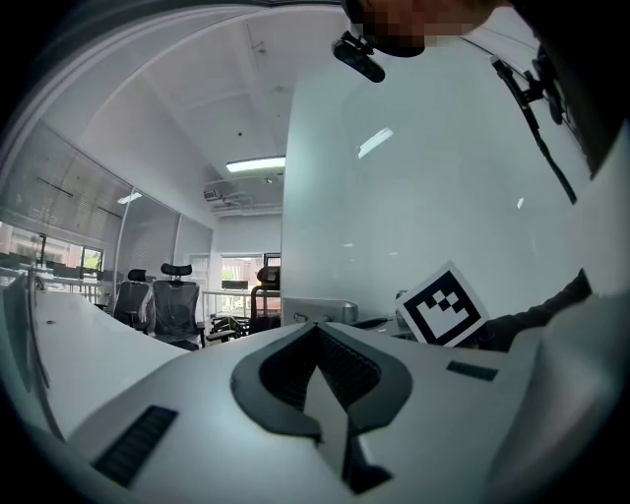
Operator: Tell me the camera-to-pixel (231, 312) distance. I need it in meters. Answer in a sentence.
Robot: From the viewpoint of this photo, pixel (231, 312) is 3.69 meters away.
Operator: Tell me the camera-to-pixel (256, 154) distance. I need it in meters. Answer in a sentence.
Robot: From the viewpoint of this photo, pixel (256, 154) is 2.95 meters away.
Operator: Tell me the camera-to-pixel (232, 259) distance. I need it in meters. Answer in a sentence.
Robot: From the viewpoint of this photo, pixel (232, 259) is 4.22 meters away.
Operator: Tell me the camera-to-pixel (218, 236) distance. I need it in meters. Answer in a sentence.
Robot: From the viewpoint of this photo, pixel (218, 236) is 4.14 meters away.
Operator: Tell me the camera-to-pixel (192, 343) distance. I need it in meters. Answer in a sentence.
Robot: From the viewpoint of this photo, pixel (192, 343) is 1.04 meters away.
